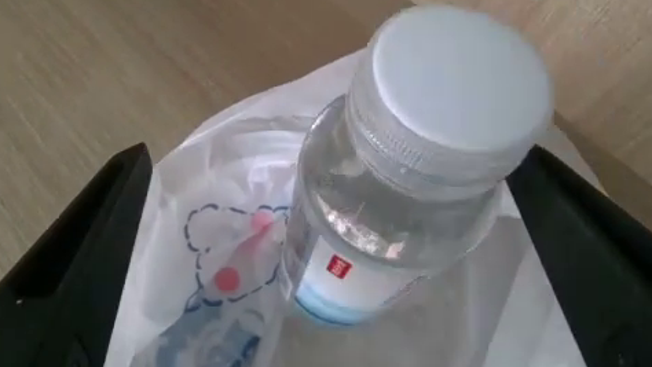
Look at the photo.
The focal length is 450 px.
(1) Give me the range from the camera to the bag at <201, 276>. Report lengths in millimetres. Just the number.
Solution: 217
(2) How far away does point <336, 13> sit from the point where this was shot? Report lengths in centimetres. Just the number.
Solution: 35.1
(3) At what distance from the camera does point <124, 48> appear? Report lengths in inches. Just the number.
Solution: 12.1
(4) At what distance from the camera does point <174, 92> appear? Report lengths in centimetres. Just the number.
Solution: 29.5
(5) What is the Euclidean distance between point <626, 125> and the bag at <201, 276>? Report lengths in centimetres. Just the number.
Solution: 30.0
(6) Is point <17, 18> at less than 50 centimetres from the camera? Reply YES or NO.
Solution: YES
